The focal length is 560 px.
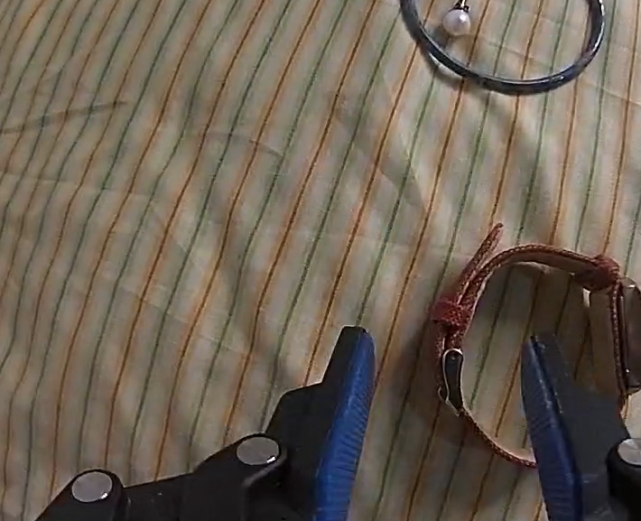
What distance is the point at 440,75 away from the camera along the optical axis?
0.166m

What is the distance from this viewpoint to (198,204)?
16.7 cm

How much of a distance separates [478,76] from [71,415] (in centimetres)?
16.7

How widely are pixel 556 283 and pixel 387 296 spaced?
0.049m

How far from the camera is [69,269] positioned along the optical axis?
0.168 metres

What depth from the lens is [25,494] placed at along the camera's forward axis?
157mm

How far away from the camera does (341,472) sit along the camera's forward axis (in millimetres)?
83

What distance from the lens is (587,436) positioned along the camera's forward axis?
0.249 ft

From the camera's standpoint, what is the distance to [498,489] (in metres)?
0.143

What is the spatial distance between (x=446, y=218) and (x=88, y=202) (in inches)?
4.48

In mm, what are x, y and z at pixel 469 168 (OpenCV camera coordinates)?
(44, -27, 160)

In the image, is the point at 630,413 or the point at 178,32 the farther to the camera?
the point at 178,32

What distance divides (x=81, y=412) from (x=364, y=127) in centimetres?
12.5

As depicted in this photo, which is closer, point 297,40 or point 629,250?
point 629,250

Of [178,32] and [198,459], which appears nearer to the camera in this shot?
[198,459]

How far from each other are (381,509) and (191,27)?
6.45 inches

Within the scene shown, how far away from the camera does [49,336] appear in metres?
0.165

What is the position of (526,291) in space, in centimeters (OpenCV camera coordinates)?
(5.8, 0.9, 15.2)

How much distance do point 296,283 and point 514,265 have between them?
6.3cm

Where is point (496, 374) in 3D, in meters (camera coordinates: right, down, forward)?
(0.048, 0.033, 0.150)

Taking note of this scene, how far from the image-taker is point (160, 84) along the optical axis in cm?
17.6
